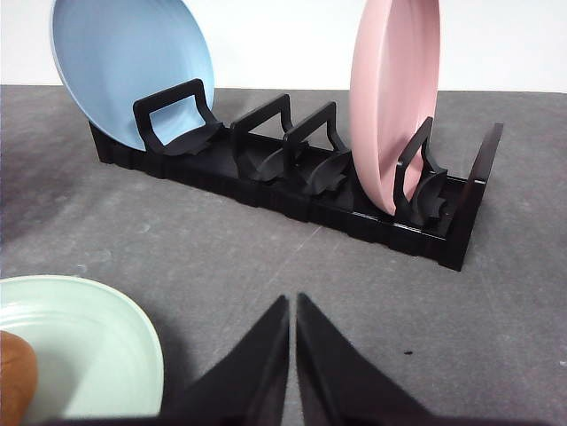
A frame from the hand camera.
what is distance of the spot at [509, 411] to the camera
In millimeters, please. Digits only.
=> 218
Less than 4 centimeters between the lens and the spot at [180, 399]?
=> no
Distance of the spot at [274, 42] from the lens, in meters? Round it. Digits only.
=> 0.66
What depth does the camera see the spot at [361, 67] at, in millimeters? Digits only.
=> 252
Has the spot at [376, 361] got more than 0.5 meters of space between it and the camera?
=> no
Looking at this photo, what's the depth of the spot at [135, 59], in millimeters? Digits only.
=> 452
